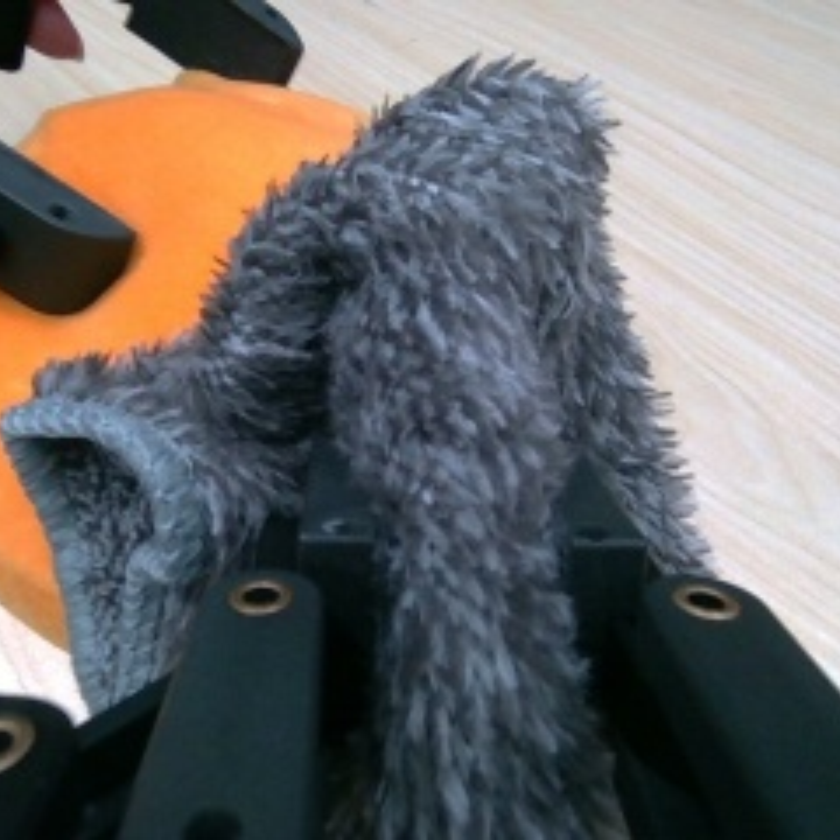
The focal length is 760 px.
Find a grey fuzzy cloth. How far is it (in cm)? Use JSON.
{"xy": [411, 327], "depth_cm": 7.8}
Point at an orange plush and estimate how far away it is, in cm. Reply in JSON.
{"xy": [236, 148], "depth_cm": 15.5}
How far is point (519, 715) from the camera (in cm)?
6.8
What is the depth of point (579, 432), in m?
0.096
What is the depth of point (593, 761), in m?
0.071
